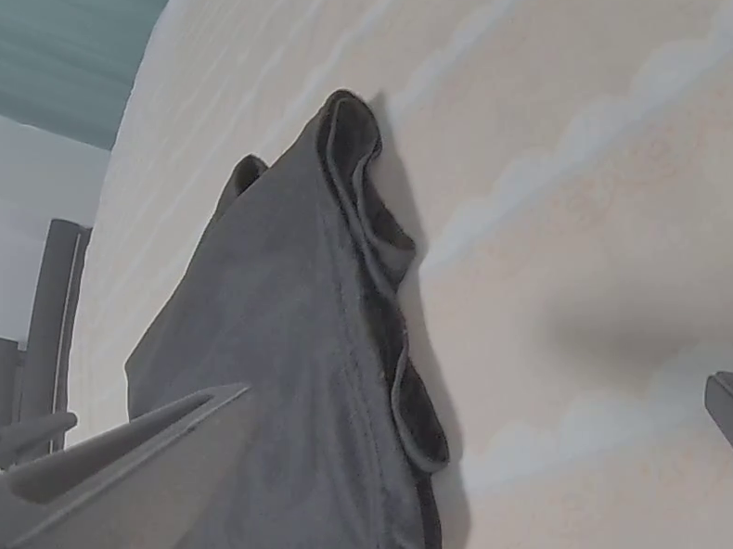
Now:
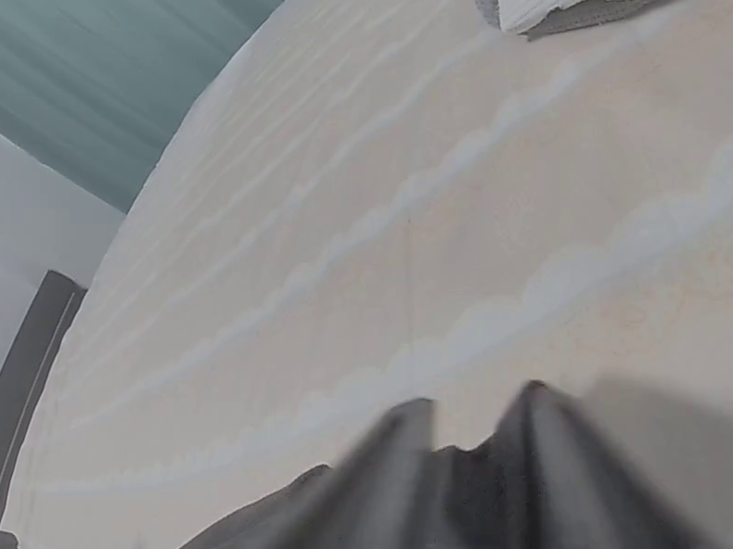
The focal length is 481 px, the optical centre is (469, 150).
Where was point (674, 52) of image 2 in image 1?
out of view
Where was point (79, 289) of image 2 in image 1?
[83, 230]
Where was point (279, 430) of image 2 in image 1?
hidden
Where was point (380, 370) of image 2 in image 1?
[280, 118]
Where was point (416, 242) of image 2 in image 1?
[294, 56]
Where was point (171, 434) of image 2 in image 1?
[184, 228]
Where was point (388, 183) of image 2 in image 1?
[284, 33]
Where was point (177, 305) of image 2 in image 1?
[176, 163]
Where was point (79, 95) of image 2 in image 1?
[44, 50]
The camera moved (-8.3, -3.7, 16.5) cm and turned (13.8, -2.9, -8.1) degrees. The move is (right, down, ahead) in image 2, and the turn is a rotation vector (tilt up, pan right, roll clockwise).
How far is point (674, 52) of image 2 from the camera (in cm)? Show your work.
In image 1: out of view, so can't triangulate
Depth ~ 14.5 cm
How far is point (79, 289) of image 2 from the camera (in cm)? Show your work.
In image 1: (83, 230)
Lens distortion: too large to triangulate
Depth ~ 184.4 cm
